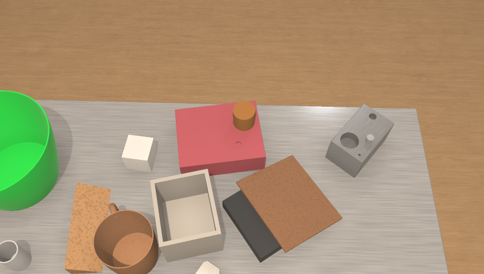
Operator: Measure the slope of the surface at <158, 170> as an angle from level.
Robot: 0°
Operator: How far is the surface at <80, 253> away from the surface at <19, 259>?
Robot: 8.8 centimetres
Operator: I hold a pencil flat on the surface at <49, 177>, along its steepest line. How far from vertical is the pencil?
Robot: 14°
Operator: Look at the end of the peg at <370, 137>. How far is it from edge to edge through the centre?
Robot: 1.2 centimetres
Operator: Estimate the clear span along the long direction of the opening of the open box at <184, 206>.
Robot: 9.6 centimetres
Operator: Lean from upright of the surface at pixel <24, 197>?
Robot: 13°
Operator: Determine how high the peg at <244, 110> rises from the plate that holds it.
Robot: 3.7 centimetres
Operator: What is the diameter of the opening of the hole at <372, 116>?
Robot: 1.4 centimetres
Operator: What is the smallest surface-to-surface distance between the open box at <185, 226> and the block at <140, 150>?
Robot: 5.8 centimetres
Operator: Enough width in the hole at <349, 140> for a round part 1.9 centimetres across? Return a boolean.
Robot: true
